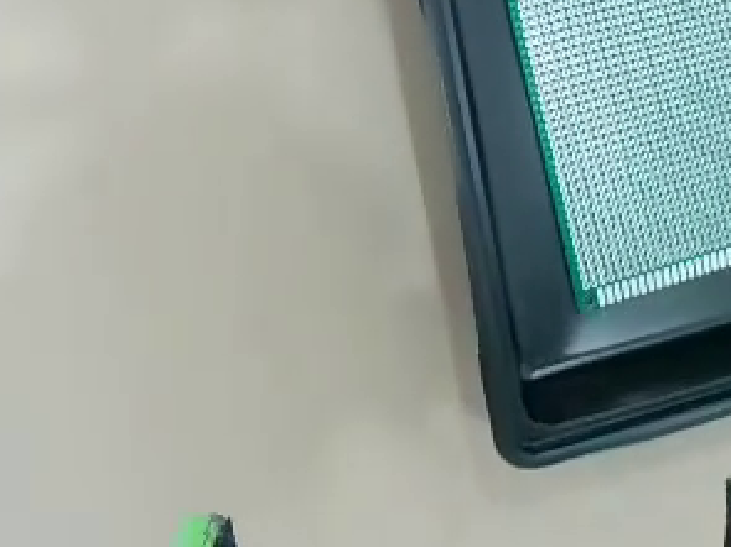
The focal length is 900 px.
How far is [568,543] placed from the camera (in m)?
0.26

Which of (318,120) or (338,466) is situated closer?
(318,120)

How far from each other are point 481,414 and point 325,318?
0.05 m

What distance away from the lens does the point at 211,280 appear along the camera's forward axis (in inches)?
9.05

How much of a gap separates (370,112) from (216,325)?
0.222 ft

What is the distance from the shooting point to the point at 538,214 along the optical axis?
229 millimetres

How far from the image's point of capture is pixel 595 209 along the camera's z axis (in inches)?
9.08

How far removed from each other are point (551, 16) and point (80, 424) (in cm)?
16.6

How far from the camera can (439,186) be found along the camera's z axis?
228mm

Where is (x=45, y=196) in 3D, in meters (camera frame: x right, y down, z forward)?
(-0.083, -0.019, 0.222)

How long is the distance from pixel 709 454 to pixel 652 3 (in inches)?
5.30

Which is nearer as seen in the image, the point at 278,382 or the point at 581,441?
the point at 581,441

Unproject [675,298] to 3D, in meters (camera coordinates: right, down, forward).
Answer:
(0.085, 0.007, 0.238)

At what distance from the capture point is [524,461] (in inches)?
8.48

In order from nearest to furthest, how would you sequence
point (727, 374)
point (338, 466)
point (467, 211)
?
point (467, 211), point (727, 374), point (338, 466)

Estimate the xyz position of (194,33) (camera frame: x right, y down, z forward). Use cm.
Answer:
(-4.4, -5.9, 21.5)

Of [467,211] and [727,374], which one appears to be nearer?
[467,211]

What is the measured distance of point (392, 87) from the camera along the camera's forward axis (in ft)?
0.73

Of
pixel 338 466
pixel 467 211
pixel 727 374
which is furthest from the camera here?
pixel 338 466

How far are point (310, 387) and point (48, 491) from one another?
0.08 m

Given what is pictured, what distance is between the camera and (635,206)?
0.23 meters

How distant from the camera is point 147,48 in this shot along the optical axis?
8.47 inches

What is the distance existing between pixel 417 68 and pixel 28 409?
0.456 ft
